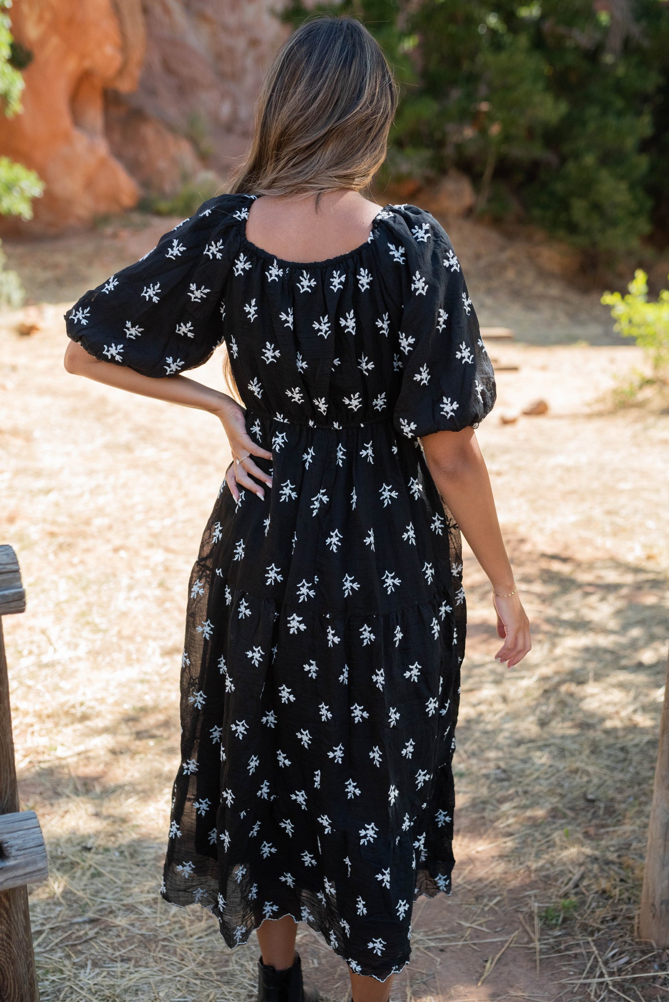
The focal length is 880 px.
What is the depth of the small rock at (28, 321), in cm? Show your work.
Edge pixels: (28, 306), (28, 336)
Actual span ≈ 28.8 cm
Span in pixels = 336 − 306 = 30 px
Distance from the camera = focal length × actual span / span in pixels = 880 × 28.8 / 30 = 844.8 cm
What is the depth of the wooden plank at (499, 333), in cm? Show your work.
Edge pixels: (480, 333), (514, 333)
Actual span ≈ 37.8 cm
Span in pixels = 514 − 480 = 34 px
Distance from the camera = focal length × actual span / span in pixels = 880 × 37.8 / 34 = 978.4 cm
